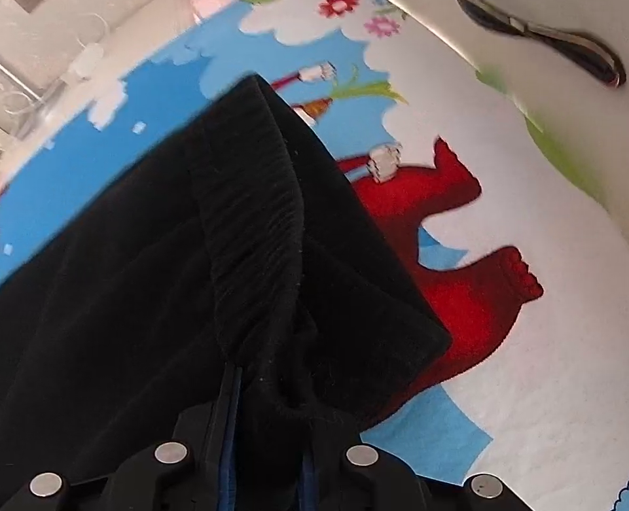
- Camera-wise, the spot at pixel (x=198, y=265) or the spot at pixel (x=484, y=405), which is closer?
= spot at pixel (x=484, y=405)
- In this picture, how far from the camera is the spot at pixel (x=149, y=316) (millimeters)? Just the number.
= 172
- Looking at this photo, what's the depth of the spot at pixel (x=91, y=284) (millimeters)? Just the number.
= 196
